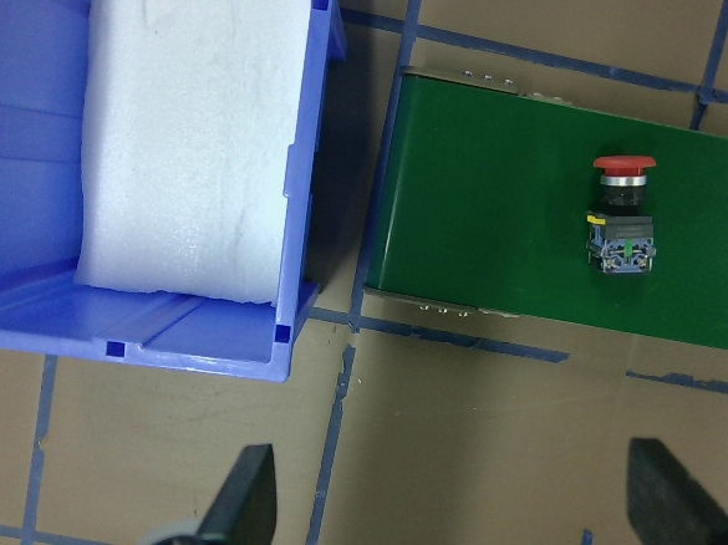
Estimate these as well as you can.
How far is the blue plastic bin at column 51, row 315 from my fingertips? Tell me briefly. Around 12.5 inches, I'd say.
